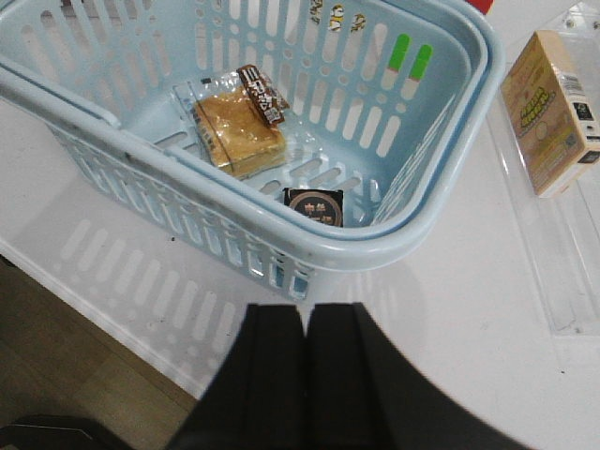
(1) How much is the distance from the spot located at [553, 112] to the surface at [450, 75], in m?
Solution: 0.173 metres.
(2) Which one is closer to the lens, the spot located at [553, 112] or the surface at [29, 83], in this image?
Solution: The surface at [29, 83].
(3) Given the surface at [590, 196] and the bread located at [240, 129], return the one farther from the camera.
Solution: The surface at [590, 196].
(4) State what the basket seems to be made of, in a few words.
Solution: Light blue plastic
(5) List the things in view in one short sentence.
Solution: There is a light blue basket holding a packaged bread-like snack and a small black item, with a tan box and a clear plastic tray to the right, and a dark gripper at the bottom.
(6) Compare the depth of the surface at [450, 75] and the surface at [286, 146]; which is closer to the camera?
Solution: The surface at [450, 75].
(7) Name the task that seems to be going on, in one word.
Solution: Sorting
